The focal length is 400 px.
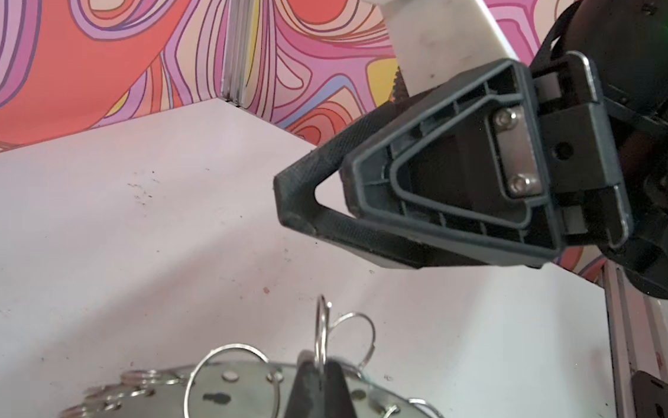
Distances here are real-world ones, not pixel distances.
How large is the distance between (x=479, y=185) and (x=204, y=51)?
2.390 feet

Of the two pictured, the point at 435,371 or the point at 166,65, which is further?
the point at 166,65

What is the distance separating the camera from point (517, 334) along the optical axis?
44.7 cm

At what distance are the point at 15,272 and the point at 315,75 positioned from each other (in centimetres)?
54.6

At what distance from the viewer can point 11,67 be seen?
487 mm

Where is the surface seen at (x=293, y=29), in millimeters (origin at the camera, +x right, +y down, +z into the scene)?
(-78, -323, 726)

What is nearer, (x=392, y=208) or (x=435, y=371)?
(x=392, y=208)

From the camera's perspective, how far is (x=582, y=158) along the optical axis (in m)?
0.145

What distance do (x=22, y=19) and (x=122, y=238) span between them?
31.8cm

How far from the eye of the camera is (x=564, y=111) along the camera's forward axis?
147 millimetres

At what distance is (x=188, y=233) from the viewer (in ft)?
1.474

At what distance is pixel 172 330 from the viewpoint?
35.1 centimetres

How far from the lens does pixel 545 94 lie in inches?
6.05

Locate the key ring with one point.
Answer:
[185,410]

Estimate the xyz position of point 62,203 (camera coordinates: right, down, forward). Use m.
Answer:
(-0.310, -0.008, 0.440)

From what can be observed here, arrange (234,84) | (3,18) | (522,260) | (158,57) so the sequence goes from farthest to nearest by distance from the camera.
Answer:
(234,84) > (158,57) > (3,18) > (522,260)

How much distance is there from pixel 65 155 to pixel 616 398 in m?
0.681

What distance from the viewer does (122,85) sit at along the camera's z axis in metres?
0.630
